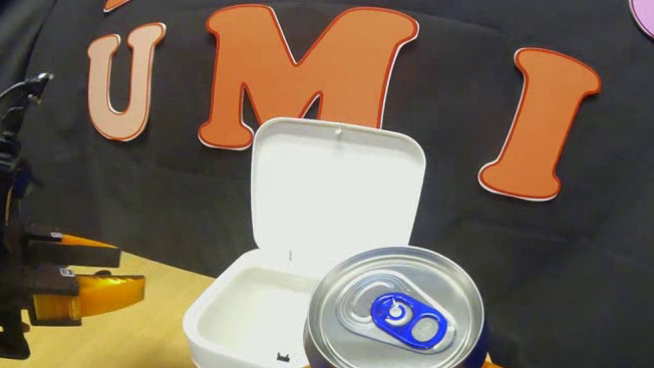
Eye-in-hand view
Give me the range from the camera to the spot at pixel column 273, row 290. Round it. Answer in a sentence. From the lens, the spot at pixel column 273, row 290 is about 0.39 metres away.
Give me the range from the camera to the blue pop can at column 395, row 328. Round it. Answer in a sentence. From the lens, the blue pop can at column 395, row 328 is about 0.08 metres away.
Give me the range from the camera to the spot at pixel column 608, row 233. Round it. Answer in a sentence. From the lens, the spot at pixel column 608, row 233 is about 0.40 metres away.
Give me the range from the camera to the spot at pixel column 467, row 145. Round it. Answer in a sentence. From the lens, the spot at pixel column 467, row 145 is about 0.47 metres away.
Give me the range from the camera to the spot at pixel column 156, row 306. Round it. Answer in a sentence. From the lens, the spot at pixel column 156, row 306 is about 0.62 metres away.
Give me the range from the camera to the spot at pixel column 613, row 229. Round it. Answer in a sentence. From the lens, the spot at pixel column 613, row 229 is about 0.39 metres away.
